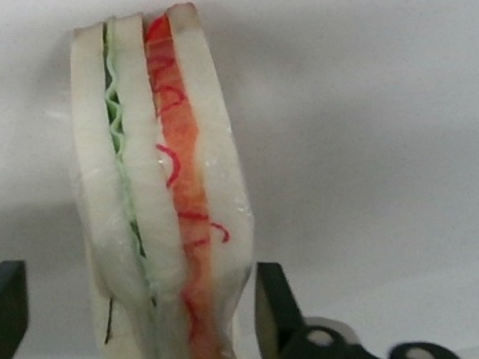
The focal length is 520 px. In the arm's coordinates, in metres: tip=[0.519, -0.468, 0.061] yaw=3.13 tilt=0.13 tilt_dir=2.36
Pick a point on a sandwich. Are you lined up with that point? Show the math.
Sandwich: pixel (159, 226)
Going straight down, the gripper lands at: (144, 279)
Gap right in the picture: about 0.005 m
Gap up in the picture: about 0.026 m
Picture right, in the arm's axes = (cos(yaw), sin(yaw)) = (cos(3.13), sin(3.13)) = (-1.000, 0.012)
Picture up, in the arm's axes = (-sin(yaw), cos(yaw)) = (-0.012, -1.000)
Move = gap right * picture right + gap up * picture up = 0.005 * (-1.000, 0.012) + 0.026 * (-0.012, -1.000) = (-0.005, -0.026) m
Goal = tip + move = (0.519, -0.468) + (-0.005, -0.026) = (0.514, -0.494) m
Length of the move = sqrt((-0.005)^2 + (-0.026)^2) = 0.026 m
Lined up (within 0.02 m)? 0.026 >= 0.02, so no
